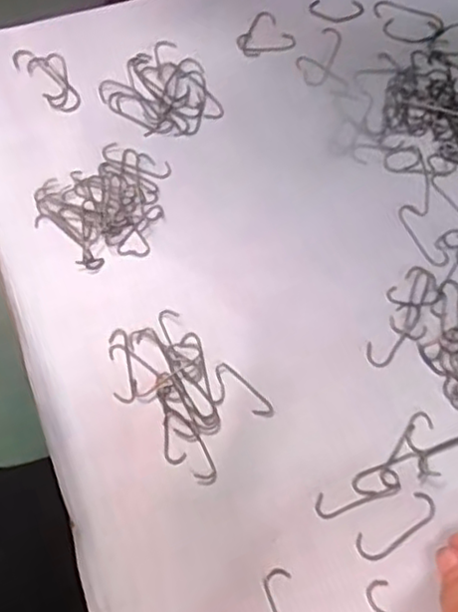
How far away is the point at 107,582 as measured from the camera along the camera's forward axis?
324mm

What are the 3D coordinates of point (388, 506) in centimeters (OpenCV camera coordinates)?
(8.2, 10.3, 35.2)

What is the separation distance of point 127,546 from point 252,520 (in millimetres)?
63

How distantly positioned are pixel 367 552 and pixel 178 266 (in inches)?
7.13

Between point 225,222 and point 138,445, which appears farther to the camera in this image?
point 225,222

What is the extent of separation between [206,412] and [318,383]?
6.3cm

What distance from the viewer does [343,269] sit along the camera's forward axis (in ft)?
1.298

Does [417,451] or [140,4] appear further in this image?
[140,4]

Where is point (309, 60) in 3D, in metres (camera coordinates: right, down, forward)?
(0.052, -0.159, 0.446)

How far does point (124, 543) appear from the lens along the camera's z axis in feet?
1.086

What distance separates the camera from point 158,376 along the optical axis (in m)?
0.362

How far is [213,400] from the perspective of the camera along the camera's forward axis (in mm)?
359

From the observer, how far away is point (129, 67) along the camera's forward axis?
0.429 metres

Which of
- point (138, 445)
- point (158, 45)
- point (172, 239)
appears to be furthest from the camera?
point (158, 45)

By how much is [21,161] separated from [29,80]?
5.9 centimetres

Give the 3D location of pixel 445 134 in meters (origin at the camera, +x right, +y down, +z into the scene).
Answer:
(0.134, -0.107, 0.432)

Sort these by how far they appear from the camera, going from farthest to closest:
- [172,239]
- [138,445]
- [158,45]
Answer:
[158,45]
[172,239]
[138,445]

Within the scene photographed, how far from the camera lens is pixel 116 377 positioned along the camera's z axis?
35.9 centimetres

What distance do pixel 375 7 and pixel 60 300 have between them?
0.288 meters

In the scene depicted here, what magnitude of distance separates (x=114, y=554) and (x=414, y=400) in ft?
0.580

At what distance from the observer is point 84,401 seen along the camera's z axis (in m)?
0.350

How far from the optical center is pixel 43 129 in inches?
16.13

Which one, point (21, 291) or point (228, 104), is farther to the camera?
point (228, 104)
